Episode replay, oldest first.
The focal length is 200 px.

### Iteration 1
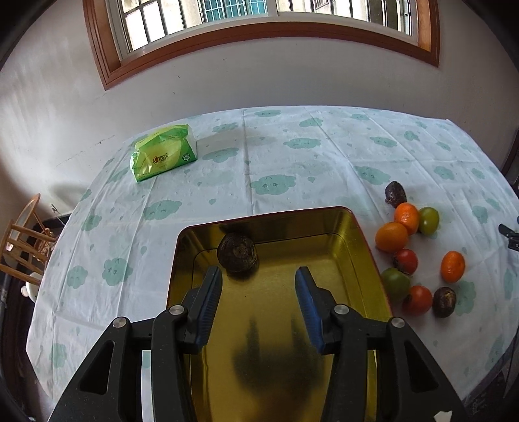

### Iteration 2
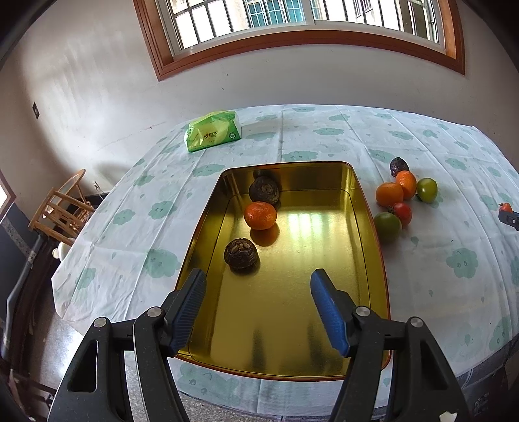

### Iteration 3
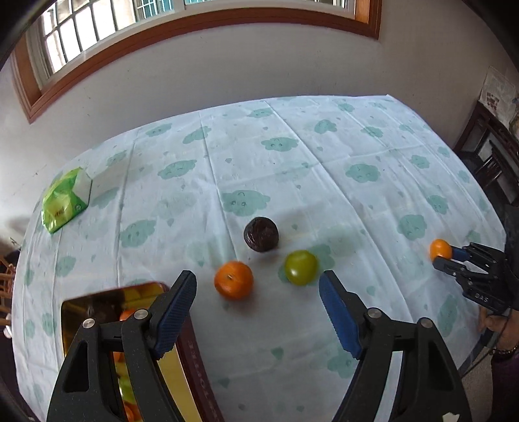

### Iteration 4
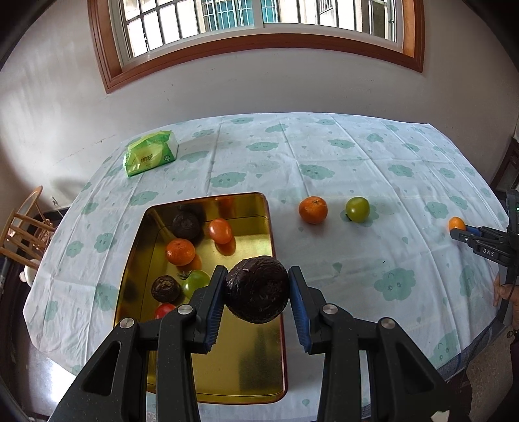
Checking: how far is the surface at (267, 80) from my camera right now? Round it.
67 cm

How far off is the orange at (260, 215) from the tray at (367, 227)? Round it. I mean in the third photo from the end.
12 cm

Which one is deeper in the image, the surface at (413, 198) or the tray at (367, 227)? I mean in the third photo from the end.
the surface at (413, 198)

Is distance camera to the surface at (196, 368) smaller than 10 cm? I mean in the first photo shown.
no

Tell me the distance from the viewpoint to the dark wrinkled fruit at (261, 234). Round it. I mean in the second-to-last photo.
21 cm

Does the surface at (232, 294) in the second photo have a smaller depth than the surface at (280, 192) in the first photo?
yes

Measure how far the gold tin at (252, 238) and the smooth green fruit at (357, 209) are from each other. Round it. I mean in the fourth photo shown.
15 cm

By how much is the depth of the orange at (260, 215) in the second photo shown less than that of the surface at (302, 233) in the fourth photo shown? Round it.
4 cm

